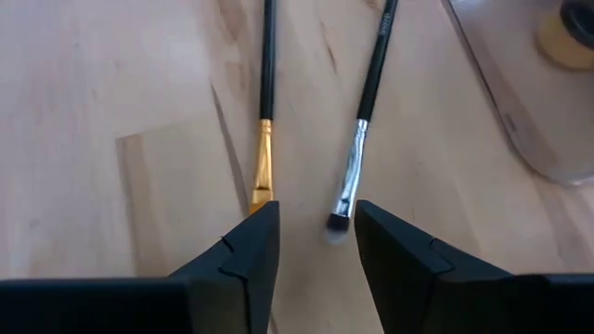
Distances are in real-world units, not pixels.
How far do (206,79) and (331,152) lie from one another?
0.211 ft

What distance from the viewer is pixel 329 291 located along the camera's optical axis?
115mm

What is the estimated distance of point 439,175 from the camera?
0.421 ft

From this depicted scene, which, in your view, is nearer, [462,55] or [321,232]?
[321,232]

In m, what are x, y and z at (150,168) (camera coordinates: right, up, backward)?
(-0.059, -0.002, -0.123)

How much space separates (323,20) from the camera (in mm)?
146

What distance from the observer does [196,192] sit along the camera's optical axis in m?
0.12

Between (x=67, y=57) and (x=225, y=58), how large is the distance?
7.1 cm

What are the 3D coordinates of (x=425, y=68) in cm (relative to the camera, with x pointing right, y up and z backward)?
(6.1, 4.5, -14.2)

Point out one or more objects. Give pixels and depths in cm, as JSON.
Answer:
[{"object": "silver ferrule", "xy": [351, 181], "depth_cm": 12.3}, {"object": "gold ferrule", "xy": [263, 167], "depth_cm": 12.3}]

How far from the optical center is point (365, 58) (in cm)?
14.1

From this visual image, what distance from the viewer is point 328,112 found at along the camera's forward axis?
0.437 ft

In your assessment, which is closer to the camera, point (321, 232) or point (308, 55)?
point (321, 232)

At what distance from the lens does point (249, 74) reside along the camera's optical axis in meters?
0.14

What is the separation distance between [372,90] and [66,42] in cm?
14.0

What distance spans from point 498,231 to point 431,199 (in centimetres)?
3.0

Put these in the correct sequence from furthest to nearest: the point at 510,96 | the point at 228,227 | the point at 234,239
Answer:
the point at 510,96, the point at 228,227, the point at 234,239

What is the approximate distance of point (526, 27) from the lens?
0.15 metres
